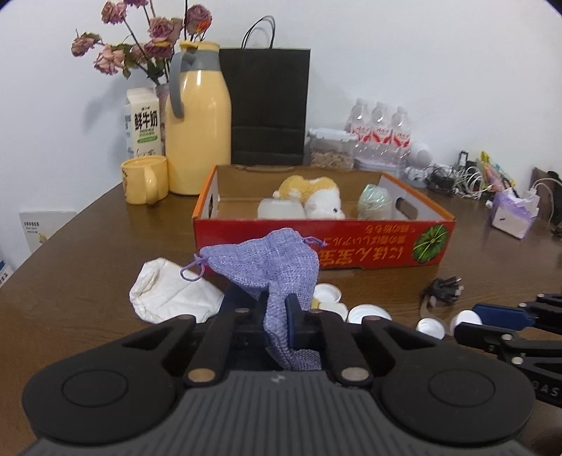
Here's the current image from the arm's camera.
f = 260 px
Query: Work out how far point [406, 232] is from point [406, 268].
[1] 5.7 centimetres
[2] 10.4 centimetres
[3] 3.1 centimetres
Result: [1]
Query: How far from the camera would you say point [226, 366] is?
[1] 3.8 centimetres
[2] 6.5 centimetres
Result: [2]
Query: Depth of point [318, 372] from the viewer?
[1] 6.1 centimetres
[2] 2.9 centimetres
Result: [1]
